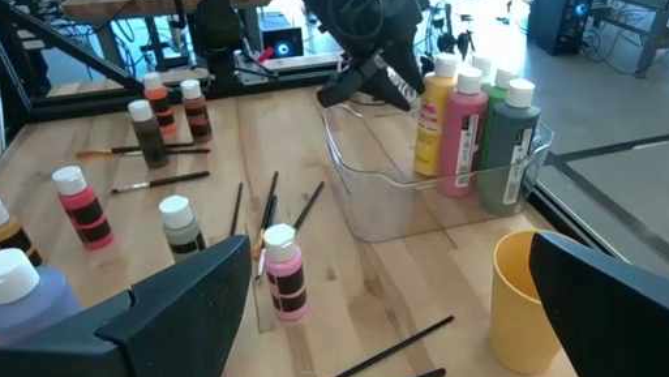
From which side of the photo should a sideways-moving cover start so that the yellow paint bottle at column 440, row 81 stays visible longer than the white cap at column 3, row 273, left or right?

left

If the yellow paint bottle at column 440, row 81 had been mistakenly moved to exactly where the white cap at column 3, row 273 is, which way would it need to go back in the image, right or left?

right

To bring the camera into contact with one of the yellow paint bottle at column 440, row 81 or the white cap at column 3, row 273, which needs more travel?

the yellow paint bottle

